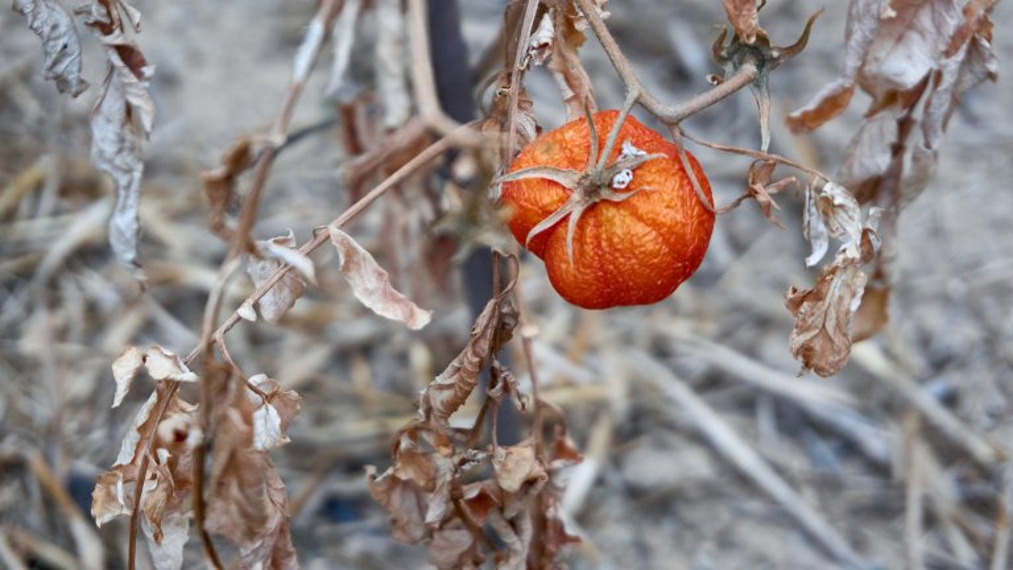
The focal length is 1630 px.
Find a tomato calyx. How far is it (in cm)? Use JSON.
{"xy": [588, 181], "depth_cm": 42.5}
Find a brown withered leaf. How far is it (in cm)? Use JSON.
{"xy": [946, 100], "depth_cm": 49.0}
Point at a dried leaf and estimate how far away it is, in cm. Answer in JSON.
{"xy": [120, 133], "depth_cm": 49.9}
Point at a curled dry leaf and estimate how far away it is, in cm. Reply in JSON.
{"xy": [832, 305], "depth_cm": 44.4}
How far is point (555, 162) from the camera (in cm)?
43.2
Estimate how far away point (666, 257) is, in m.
0.430
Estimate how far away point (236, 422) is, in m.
0.436
